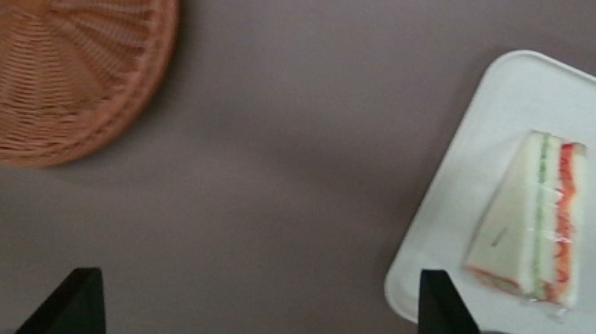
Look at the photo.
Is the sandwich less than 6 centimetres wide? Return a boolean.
false
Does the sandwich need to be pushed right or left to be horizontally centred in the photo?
left
